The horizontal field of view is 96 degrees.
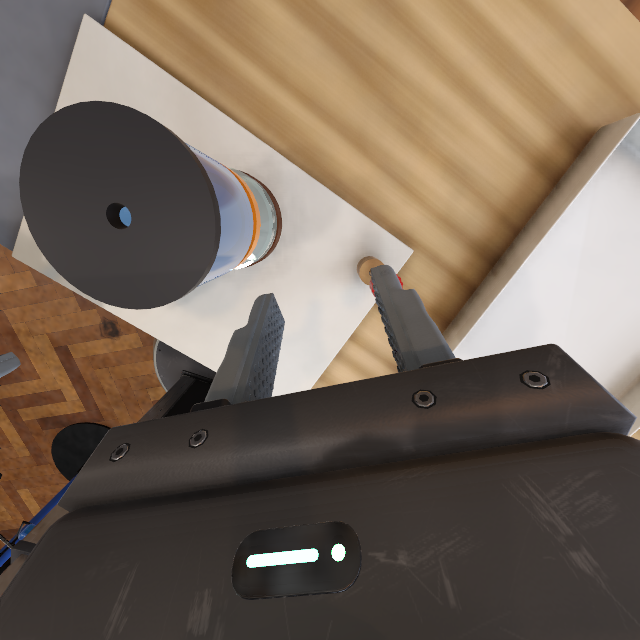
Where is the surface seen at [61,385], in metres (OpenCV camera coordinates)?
(-1.324, 0.335, 1.460)

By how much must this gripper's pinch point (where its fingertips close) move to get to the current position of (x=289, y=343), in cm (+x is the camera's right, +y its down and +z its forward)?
(-4.6, 4.6, 25.5)

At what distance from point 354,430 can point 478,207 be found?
39.1 cm

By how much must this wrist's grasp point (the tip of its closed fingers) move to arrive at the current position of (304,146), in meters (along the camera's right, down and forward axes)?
(-0.021, -0.195, 0.188)

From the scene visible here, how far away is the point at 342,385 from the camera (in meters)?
0.07

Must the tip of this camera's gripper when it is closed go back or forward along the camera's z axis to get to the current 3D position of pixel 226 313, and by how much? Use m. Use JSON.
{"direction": "forward", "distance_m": 0.243}

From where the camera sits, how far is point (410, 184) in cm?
35.0

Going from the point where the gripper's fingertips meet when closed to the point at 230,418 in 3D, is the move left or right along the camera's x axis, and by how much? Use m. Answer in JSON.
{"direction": "left", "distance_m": 0.024}

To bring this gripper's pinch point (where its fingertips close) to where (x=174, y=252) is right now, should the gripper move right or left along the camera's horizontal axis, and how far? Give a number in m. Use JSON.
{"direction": "left", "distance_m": 0.080}

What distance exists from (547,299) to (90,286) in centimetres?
49.0

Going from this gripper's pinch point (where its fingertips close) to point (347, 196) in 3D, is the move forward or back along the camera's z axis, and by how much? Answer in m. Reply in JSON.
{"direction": "forward", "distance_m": 0.204}

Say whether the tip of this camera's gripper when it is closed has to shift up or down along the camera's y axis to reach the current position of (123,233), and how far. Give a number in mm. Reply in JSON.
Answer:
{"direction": "up", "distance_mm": 33}

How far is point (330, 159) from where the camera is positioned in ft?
1.13

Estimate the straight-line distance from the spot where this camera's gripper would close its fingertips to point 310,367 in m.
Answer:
0.28

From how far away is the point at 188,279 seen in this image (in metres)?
0.16

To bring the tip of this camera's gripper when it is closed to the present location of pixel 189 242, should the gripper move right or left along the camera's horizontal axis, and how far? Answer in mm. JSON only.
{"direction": "left", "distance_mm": 71}

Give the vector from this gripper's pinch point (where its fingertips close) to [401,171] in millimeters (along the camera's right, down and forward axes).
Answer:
(96, -167, 194)

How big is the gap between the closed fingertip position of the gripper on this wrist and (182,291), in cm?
7.9

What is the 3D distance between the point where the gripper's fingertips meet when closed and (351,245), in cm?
22.9

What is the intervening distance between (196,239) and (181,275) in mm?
22
